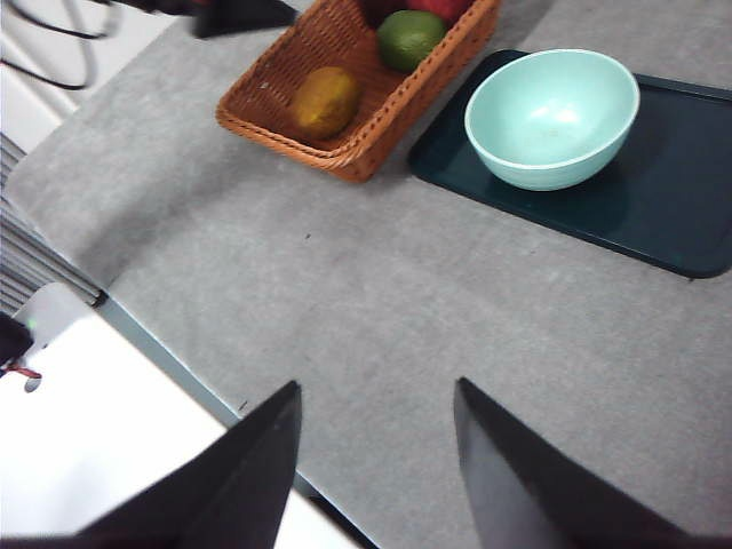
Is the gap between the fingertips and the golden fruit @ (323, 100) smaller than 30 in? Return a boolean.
true
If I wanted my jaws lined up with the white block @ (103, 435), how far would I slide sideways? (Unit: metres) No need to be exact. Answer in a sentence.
The lateral shift required before the jaws line up with the white block @ (103, 435) is 0.22 m to the left.
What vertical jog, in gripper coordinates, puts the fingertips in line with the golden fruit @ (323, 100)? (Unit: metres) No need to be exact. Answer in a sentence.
The TCP, moving up or down in the end effector's frame to center on the golden fruit @ (323, 100), needs to go 0.05 m up.
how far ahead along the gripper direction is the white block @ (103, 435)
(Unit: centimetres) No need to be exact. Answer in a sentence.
For the fingertips to be even with the white block @ (103, 435), the arm must advance 25 cm.
